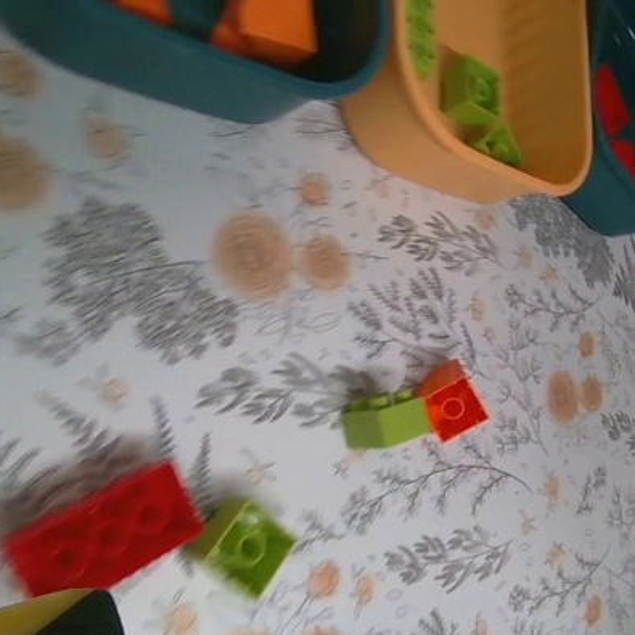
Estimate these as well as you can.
> Should the gripper move down or up in the image if it needs to close in on the orange bin at 532,40?
up
> Compared with the green lego at 243,545, is the red lego at 97,539 further right or left in the photo?
left
> Toward which side of the frame must the orange lego at 272,31 be moved to get to the orange bin at 532,40? Say left or right.
right
> Starting from the green lego at 243,545, which way in the image do you go to reach the orange lego at 272,31: up or down?
up
> Please state whether the orange lego at 272,31 is down or up from the red lego at 97,539 in the image frame.
up
